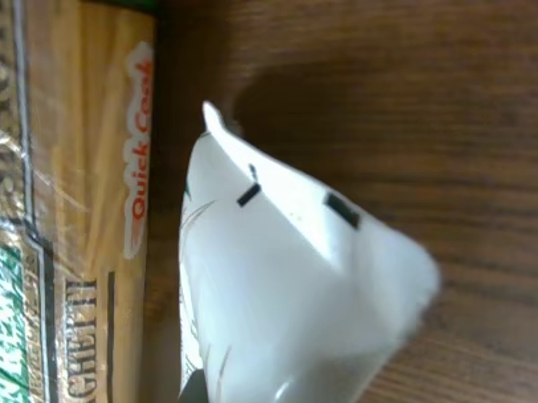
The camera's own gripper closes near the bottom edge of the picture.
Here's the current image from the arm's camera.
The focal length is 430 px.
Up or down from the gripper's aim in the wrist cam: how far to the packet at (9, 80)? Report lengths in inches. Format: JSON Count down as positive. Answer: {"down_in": -2.5}
